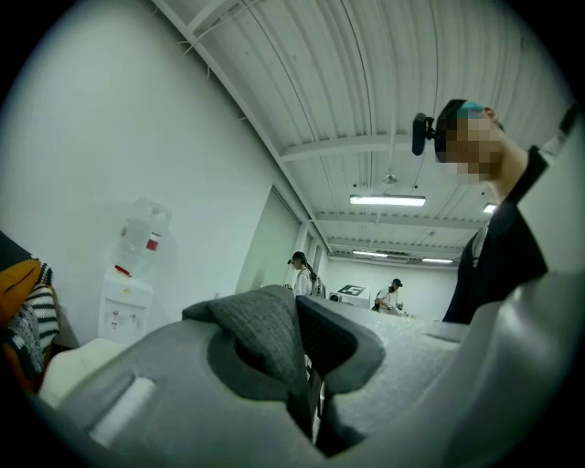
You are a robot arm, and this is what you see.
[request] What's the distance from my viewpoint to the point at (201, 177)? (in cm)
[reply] 108.8 cm
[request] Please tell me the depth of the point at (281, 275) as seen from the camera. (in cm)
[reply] 274.3 cm
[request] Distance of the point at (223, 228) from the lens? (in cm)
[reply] 136.0 cm
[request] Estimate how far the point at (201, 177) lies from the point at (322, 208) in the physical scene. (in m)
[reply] 2.640 m
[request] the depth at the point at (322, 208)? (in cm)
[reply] 322.9 cm
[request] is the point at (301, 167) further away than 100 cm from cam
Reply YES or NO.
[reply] YES
